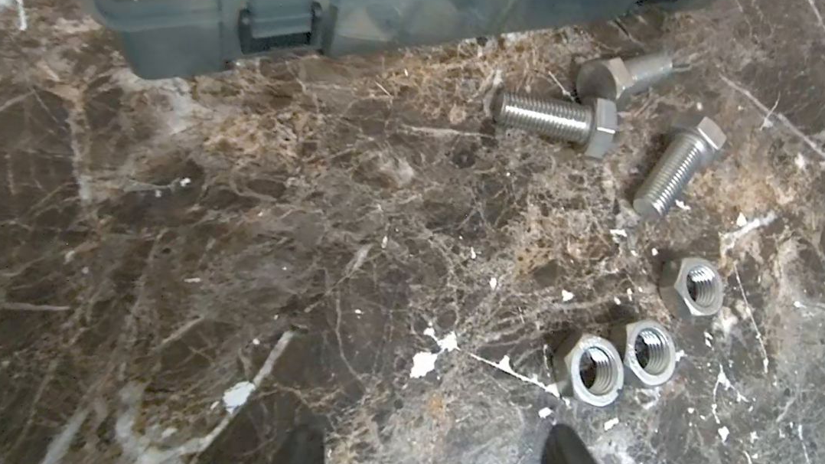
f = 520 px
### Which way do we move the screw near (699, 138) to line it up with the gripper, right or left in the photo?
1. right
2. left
2. left

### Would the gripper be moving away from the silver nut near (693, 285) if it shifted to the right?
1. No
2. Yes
1. No

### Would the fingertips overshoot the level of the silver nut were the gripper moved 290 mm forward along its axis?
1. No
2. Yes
2. Yes

